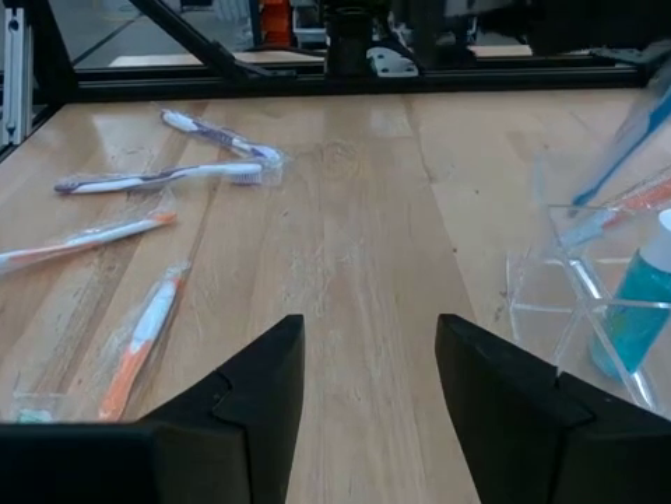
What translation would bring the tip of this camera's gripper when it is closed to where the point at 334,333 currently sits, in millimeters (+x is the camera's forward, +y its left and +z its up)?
(163, 9, -30)

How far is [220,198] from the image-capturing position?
0.39 metres

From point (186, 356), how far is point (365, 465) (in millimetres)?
119

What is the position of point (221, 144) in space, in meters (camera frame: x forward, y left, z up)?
(0.462, 0.117, 0.110)

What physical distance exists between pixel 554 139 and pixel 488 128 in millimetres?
66

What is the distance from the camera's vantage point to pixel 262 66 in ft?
1.89

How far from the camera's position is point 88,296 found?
29.8cm

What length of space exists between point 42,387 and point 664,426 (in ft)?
0.92

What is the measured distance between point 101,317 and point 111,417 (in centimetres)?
7.8

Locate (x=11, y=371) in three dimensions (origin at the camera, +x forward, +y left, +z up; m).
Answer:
(0.252, 0.185, -0.068)

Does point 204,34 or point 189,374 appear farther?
point 204,34

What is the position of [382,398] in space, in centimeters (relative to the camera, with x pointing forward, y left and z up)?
(23.9, -2.5, -7.7)

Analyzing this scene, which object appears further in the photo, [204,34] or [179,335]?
[204,34]

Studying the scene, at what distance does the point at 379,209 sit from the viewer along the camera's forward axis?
14.60 inches

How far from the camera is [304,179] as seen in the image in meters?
0.41

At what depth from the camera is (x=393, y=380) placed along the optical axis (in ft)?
0.81

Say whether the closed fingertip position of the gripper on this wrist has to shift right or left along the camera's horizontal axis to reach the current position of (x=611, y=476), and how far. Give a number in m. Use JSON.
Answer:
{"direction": "right", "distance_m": 0.023}

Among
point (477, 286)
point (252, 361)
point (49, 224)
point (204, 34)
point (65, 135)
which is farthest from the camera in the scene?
point (204, 34)

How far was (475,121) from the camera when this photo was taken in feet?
1.63

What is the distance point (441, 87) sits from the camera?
0.56 meters

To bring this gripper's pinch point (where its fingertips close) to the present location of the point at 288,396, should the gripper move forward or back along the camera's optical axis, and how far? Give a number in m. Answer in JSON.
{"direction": "back", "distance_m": 0.026}

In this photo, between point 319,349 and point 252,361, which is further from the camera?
point 319,349

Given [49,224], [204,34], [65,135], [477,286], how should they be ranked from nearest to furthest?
[477,286] < [49,224] < [65,135] < [204,34]

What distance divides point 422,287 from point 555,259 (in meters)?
0.10

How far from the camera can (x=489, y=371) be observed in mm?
78

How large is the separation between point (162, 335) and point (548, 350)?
0.23m

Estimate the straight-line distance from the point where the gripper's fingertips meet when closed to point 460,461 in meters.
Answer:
0.14
